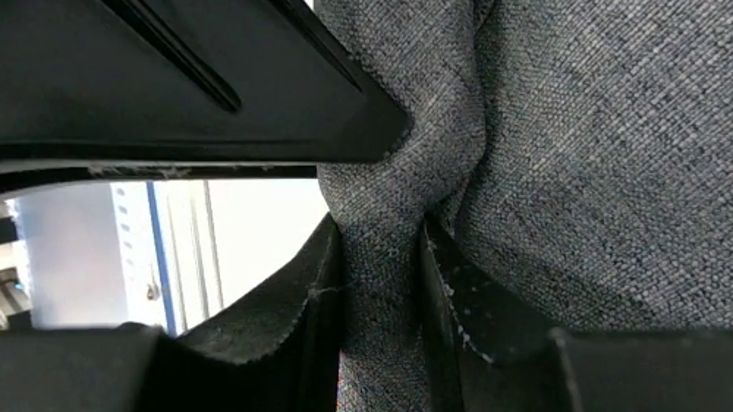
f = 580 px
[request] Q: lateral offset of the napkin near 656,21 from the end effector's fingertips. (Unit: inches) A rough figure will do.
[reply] Roughly 2 in right for the napkin near 656,21.
